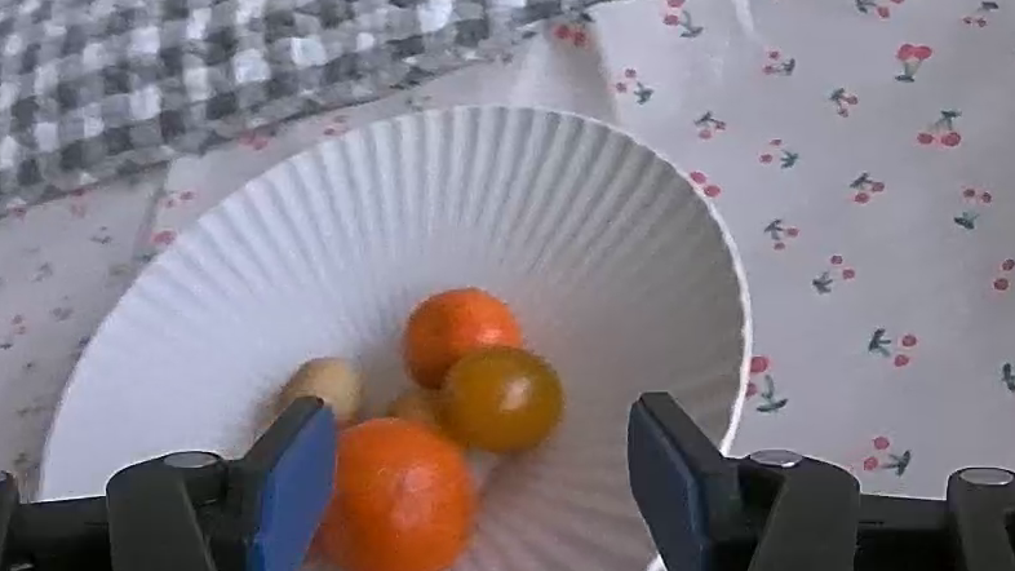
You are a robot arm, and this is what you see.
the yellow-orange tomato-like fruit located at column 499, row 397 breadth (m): 0.032
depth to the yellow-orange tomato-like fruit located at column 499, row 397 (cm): 24.2
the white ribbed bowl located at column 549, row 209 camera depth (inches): 11.7
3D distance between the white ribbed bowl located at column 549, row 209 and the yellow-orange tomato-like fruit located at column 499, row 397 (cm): 7.5
